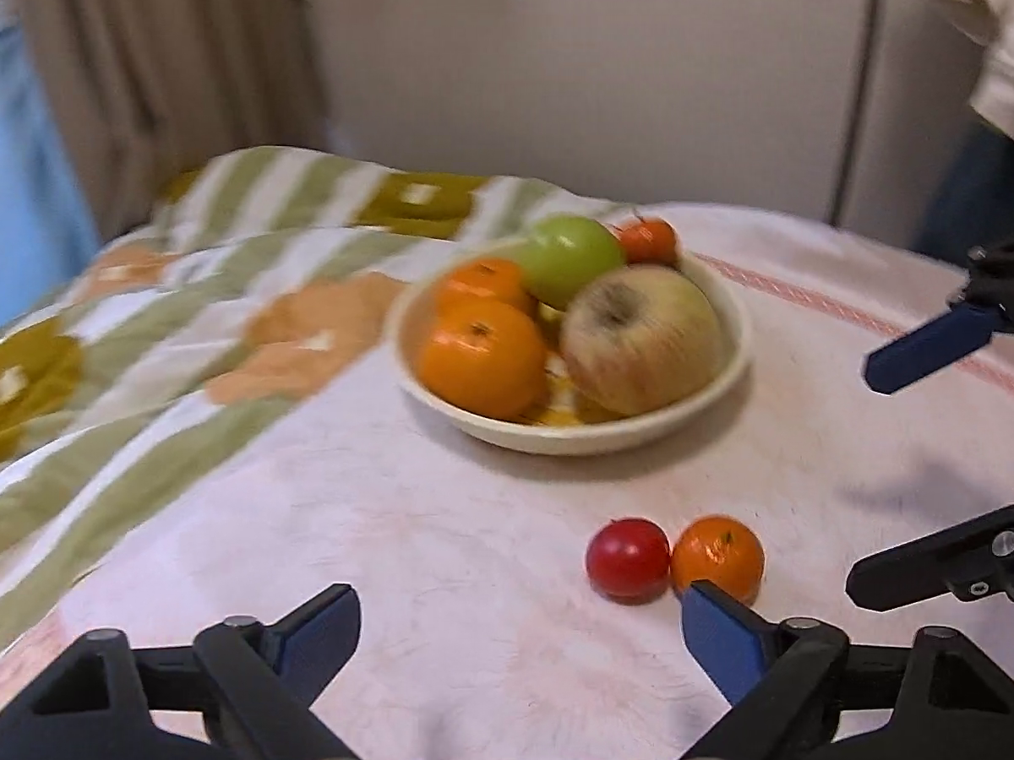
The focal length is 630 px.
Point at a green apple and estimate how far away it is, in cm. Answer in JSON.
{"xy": [567, 252], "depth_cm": 30.9}
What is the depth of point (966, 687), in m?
0.073
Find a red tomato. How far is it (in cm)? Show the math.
Pixel: (628, 552)
Endpoints: (628, 518), (628, 603)
Size in the image = 603 - 518 = 85 px
Physical size: about 3.3 cm
Distance = focal length * physical size / size in the image = 630 * 3.3 / 85 = 24.5 cm
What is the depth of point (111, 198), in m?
1.003
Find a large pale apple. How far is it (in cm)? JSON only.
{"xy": [642, 339], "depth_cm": 26.1}
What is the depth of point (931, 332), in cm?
18.9
